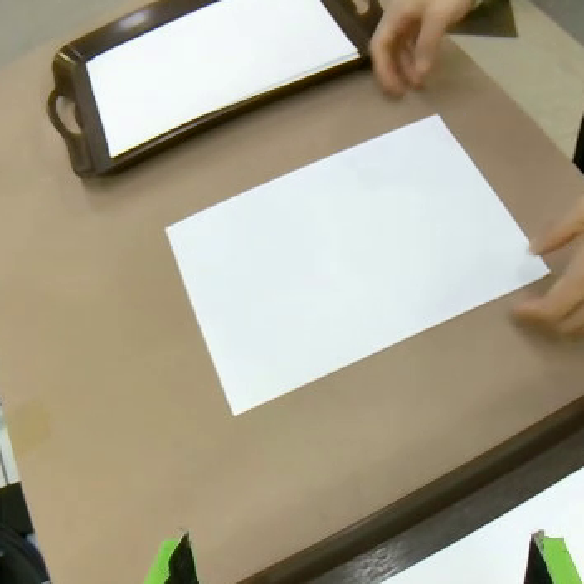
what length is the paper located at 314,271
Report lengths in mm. 294 millimeters.
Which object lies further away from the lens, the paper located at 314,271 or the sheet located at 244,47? The sheet.
